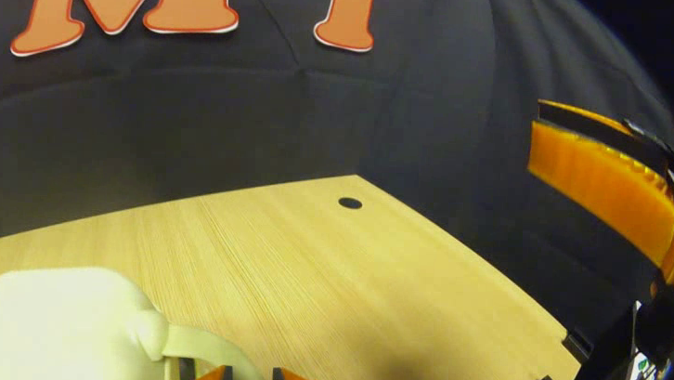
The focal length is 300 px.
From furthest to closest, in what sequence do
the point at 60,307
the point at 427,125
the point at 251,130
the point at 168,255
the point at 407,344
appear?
the point at 427,125 → the point at 251,130 → the point at 168,255 → the point at 407,344 → the point at 60,307

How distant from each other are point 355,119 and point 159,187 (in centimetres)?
48.1

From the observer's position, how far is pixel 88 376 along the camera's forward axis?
2.86 inches

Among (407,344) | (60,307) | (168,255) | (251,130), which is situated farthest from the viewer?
(251,130)

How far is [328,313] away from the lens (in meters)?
0.395

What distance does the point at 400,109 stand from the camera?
0.783m

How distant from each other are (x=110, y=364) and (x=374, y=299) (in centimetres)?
39.7

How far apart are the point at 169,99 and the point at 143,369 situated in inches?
19.04

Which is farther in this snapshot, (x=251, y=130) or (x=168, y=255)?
(x=251, y=130)

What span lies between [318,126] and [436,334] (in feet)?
1.725

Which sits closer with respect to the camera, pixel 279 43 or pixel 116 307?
pixel 116 307

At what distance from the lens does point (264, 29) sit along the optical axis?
0.468 metres

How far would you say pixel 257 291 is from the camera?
0.420 m

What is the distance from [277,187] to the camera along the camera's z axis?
712 millimetres

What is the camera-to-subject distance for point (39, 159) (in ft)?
1.049

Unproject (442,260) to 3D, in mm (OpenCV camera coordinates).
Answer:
(214, 144, 549)

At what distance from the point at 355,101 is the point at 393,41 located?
0.706 feet

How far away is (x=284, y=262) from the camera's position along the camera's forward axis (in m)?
0.492

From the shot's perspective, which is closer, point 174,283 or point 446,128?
point 174,283

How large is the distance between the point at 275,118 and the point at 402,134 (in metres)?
0.400

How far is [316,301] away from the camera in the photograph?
1.375ft

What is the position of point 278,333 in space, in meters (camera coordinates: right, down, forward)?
(-0.070, 0.217, 0.350)

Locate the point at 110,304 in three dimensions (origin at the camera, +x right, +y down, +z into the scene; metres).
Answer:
(-0.120, 0.067, 0.114)
